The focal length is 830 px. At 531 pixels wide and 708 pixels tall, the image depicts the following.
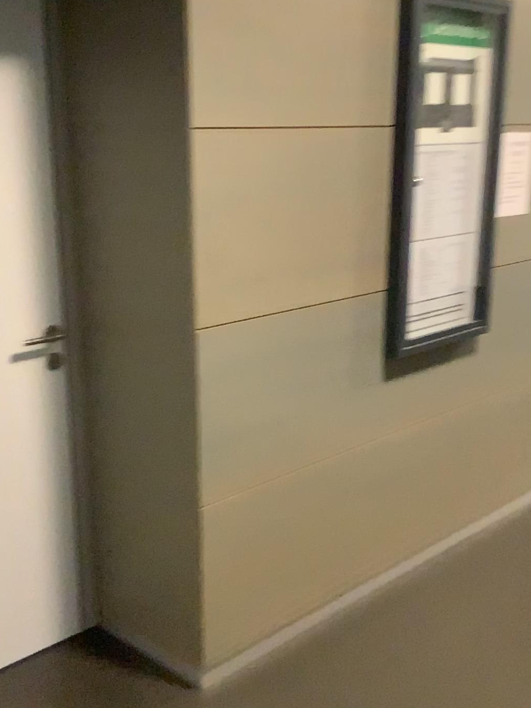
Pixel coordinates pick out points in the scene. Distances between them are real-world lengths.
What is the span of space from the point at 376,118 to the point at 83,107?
2.76 ft

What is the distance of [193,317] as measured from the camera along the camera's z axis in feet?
7.21

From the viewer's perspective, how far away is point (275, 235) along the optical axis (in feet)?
7.53

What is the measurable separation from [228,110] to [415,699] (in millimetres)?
1717

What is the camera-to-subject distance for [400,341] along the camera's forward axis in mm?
2697

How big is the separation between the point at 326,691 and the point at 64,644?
840mm

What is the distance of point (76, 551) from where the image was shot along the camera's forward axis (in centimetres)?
262

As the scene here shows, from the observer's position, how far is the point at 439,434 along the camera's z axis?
3031mm

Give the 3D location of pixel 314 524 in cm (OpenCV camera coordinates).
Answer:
(16, 55, 269)

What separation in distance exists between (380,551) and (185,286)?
1363 mm

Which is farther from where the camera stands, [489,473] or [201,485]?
[489,473]

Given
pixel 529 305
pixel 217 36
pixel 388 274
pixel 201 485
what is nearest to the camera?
pixel 217 36

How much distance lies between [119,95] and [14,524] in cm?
128

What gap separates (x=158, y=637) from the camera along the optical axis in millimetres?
2509

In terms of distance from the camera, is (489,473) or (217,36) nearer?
(217,36)

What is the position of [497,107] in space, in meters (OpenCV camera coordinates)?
(0.77, -0.82, 2.77)

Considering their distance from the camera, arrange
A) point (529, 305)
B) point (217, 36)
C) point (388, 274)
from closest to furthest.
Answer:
1. point (217, 36)
2. point (388, 274)
3. point (529, 305)

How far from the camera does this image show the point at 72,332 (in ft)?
7.92

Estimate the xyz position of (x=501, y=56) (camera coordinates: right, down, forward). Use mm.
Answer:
(783, -988, 2766)

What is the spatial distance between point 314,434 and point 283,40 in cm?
114

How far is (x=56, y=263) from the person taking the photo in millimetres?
2372

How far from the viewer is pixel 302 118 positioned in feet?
7.35

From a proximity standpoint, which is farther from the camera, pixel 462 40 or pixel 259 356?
pixel 462 40
